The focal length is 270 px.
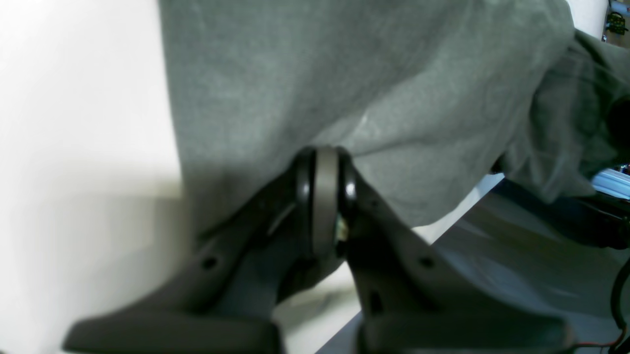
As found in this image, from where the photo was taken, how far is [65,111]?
0.069m

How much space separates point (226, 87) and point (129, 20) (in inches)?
1.15

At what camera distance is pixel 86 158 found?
0.250 ft

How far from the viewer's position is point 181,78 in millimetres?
80

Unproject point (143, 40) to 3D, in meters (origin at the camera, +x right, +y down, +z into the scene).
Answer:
(-0.050, -0.039, 0.075)

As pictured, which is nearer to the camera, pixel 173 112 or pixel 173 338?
pixel 173 338

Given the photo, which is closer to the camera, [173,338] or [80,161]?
[173,338]

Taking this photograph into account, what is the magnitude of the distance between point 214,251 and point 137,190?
0.042m

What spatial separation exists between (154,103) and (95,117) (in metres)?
0.016

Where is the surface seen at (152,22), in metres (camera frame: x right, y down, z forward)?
(-0.047, -0.044, 0.075)

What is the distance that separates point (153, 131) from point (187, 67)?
2.3 cm

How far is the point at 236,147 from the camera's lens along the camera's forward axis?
0.094 meters

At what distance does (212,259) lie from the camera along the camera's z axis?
66 millimetres

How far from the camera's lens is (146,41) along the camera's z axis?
0.075 m

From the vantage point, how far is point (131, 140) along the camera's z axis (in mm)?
82

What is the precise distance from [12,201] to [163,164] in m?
0.037

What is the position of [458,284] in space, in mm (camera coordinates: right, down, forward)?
(31, 23, 59)

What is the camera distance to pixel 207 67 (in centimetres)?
8.1

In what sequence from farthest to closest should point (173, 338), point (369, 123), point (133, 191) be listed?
point (369, 123) → point (133, 191) → point (173, 338)

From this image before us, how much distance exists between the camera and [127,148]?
82mm

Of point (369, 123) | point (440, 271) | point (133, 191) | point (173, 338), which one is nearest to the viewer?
point (173, 338)

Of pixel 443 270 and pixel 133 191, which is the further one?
pixel 133 191
